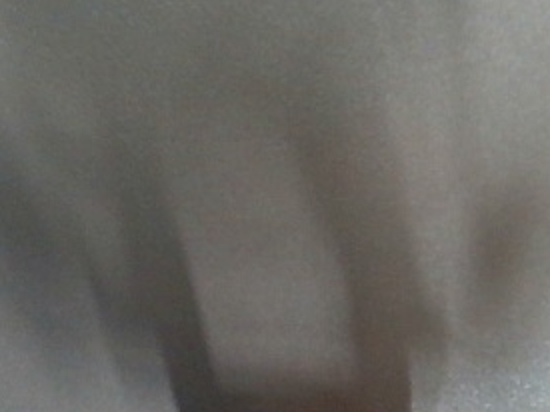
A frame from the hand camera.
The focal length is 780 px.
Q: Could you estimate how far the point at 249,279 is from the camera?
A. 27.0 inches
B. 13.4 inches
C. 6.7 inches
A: C
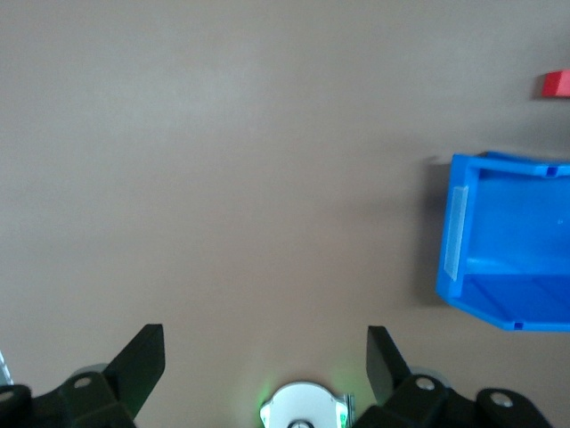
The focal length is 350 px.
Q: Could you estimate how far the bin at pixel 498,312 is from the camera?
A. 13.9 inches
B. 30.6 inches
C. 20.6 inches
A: C
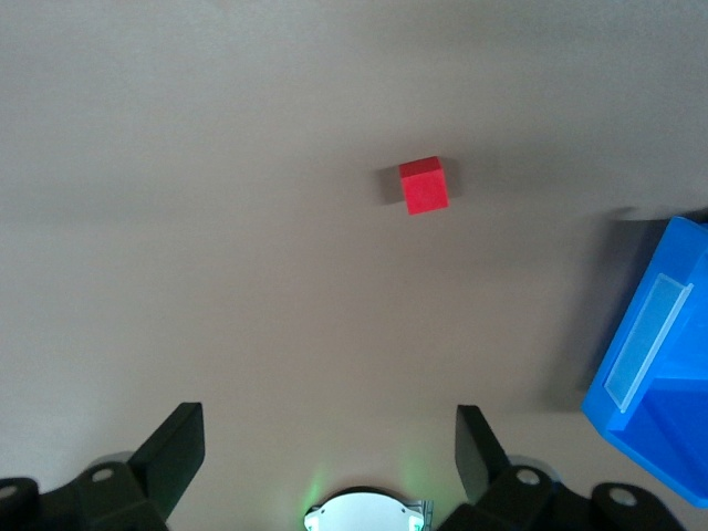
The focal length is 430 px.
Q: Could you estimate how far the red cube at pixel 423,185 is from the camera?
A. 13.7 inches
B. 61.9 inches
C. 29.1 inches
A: A
